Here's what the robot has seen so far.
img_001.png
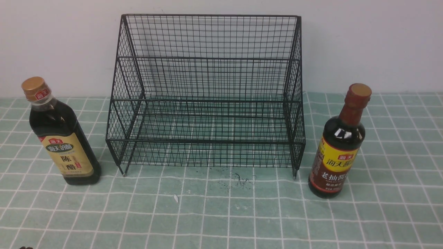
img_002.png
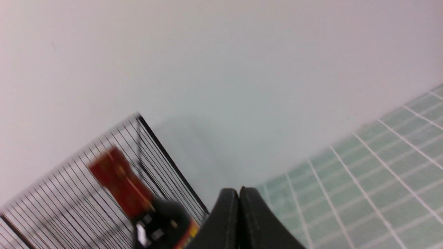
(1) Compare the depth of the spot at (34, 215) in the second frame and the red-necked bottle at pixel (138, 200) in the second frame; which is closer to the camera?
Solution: the red-necked bottle at pixel (138, 200) in the second frame
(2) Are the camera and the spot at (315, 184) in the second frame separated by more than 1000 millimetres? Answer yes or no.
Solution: No
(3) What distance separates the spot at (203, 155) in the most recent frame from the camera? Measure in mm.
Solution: The depth is 589 millimetres.
